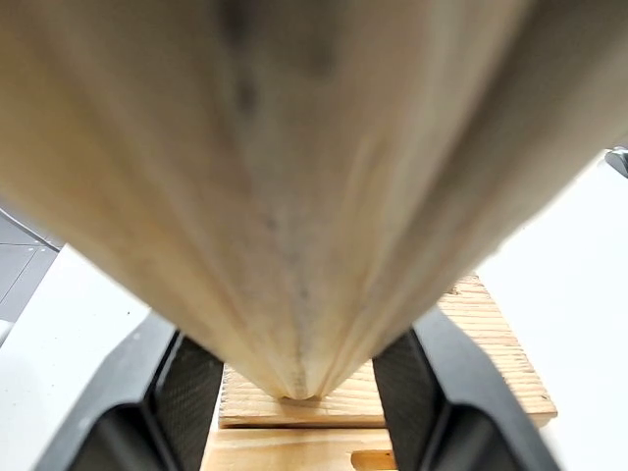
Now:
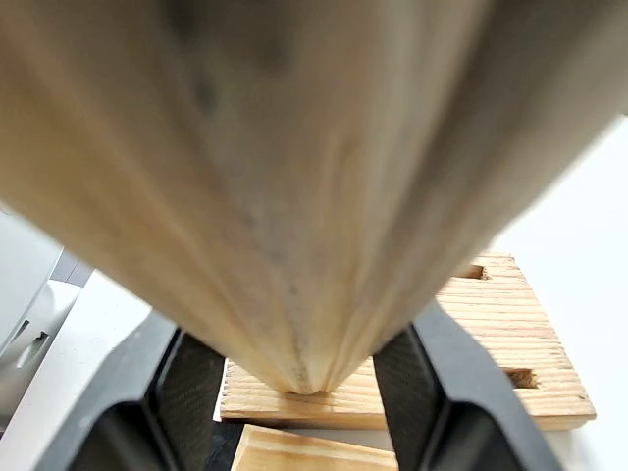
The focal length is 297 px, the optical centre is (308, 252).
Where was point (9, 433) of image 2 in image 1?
out of view
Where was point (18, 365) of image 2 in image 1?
out of view
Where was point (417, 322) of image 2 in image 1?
on the gripper
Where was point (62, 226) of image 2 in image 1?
moved
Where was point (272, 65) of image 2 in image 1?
moved
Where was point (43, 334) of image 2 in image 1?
out of view
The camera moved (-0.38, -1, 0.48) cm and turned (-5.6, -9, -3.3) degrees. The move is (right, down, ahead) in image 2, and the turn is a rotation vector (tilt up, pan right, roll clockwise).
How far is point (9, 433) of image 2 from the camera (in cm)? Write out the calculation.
Same point in image 1: out of view, so can't triangulate
Depth by eye ≈ 17.1 cm
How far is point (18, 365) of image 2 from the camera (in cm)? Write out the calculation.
Same point in image 1: out of view, so can't triangulate
Depth by eye ≈ 19.2 cm
